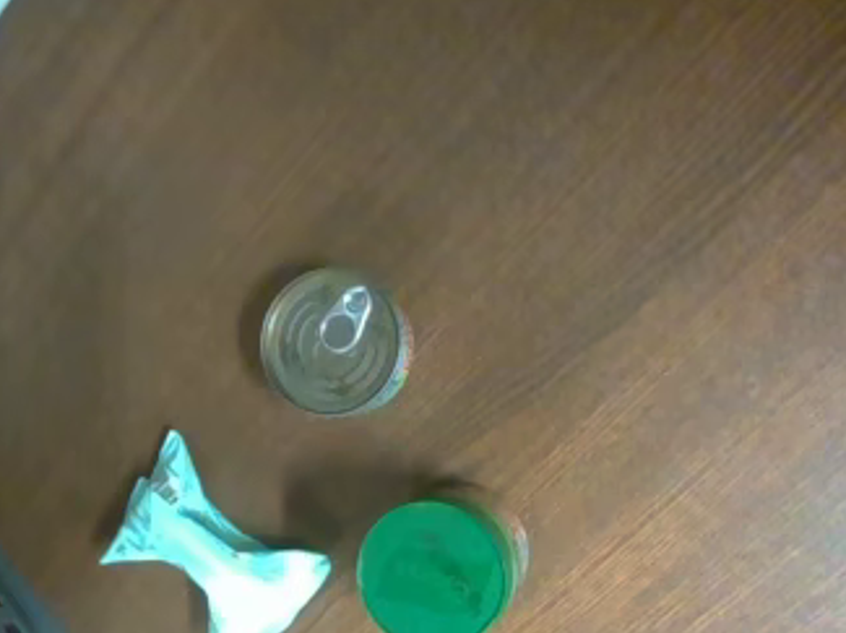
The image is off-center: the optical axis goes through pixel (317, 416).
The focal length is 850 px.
Determine the vector, in metres, from the camera's origin to the green lid, with components along x right, y down, z forward. Answer: (0.052, 0.069, 0.365)
